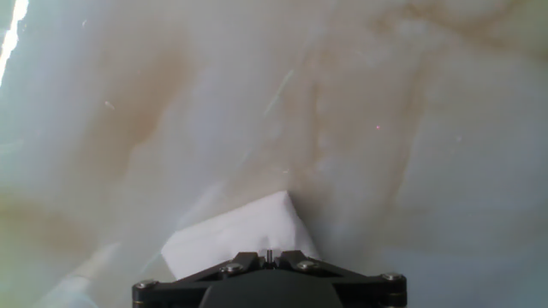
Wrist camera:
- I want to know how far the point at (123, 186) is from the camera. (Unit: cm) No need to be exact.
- It's roughly 30 cm from the lens.
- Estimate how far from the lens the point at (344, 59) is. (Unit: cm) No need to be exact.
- It's 25 cm away.
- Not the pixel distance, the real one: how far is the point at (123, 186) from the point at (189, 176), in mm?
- The distance is about 53 mm.
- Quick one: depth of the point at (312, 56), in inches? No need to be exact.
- Its depth is about 10 in.
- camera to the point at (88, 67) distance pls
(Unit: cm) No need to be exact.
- Its depth is about 27 cm.
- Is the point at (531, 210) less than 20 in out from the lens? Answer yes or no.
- yes
